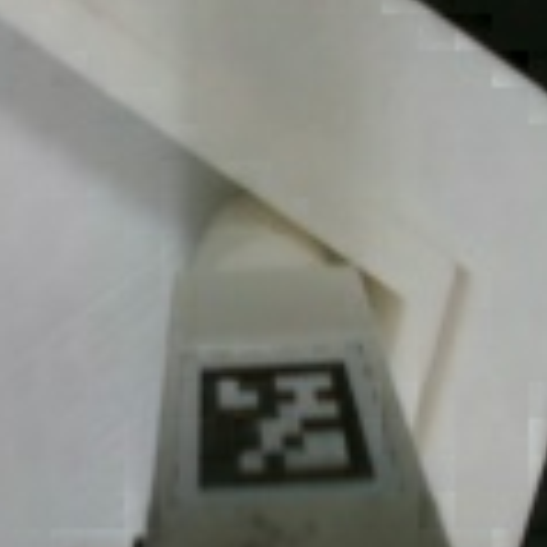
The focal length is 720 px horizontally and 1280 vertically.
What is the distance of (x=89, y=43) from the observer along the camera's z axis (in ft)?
0.382

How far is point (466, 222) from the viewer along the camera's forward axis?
124mm

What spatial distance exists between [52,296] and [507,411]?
9.0cm

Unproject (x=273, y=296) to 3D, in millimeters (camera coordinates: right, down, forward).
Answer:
(0, 2, 104)

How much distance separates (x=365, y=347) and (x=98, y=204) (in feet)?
0.239

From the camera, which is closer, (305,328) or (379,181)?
(305,328)

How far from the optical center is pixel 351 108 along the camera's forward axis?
0.393ft

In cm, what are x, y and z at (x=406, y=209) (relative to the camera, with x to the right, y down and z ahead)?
(2.2, -0.6, 12.3)

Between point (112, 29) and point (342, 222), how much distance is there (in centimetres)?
4.2

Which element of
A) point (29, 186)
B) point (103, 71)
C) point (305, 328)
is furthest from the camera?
point (29, 186)

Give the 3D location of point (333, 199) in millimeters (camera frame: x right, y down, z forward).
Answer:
(10, -7, 122)

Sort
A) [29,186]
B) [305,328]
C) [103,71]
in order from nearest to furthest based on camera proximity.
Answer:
1. [305,328]
2. [103,71]
3. [29,186]

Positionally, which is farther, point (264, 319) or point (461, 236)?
point (461, 236)

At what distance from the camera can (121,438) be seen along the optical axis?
6.12 inches

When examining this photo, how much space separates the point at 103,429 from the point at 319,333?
74 millimetres

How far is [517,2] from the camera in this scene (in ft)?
0.480

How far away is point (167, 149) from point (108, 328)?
0.025 metres

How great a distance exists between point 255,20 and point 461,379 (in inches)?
1.97

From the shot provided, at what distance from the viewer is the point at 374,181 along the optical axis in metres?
0.122

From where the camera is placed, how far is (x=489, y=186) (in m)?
0.123

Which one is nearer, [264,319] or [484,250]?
[264,319]

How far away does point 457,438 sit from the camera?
13.0 cm

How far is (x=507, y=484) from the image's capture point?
0.131 m
